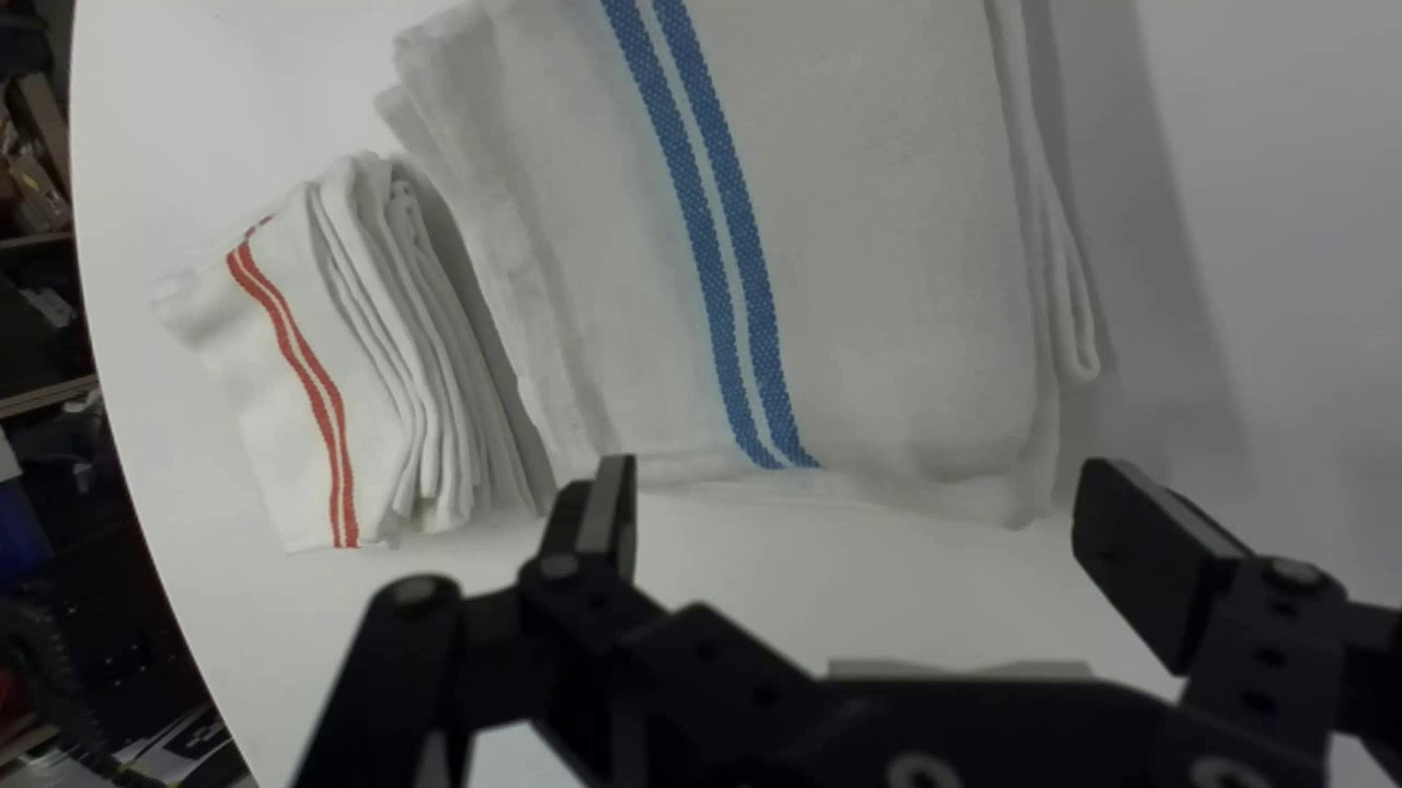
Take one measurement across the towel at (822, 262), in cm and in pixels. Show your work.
True size ≈ 17.5 cm
Endpoints: (474, 262), (1083, 262)
Size in the image = 1083 − 474 = 609 px
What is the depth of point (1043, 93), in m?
0.19
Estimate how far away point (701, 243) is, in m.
0.22
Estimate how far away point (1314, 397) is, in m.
0.18
